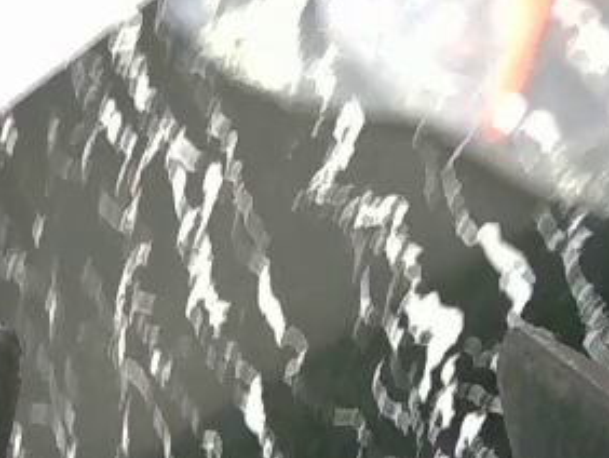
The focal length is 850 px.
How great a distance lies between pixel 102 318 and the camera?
60.2 cm

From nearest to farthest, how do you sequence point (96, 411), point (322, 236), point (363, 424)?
point (363, 424) → point (322, 236) → point (96, 411)

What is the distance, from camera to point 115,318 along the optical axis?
0.597 meters

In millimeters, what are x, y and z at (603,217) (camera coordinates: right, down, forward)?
(164, -6, 472)

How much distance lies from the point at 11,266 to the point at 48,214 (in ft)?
0.166

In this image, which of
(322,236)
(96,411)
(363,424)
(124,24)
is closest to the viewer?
(363,424)

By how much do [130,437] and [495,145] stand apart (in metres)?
0.303

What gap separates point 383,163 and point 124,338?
0.713 ft

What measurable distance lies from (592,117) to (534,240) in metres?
0.077

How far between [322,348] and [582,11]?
0.830ft

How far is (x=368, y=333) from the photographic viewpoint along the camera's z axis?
1.680 ft

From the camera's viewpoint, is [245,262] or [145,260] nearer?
[245,262]

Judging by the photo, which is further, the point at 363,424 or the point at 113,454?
the point at 113,454

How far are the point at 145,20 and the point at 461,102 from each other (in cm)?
28.2

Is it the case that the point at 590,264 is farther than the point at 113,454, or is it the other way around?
the point at 113,454

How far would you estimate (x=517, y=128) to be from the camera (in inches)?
19.96

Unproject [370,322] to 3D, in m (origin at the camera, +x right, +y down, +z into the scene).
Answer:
(0.039, 0.057, 0.513)

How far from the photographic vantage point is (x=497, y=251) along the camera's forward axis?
49.3 cm

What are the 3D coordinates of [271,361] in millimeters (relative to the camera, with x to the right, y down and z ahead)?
(-22, 84, 534)

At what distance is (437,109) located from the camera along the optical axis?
1.734 feet

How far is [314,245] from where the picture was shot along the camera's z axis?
21.46 inches

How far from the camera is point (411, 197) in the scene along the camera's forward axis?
0.526 metres

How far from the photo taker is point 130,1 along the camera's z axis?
2.228ft
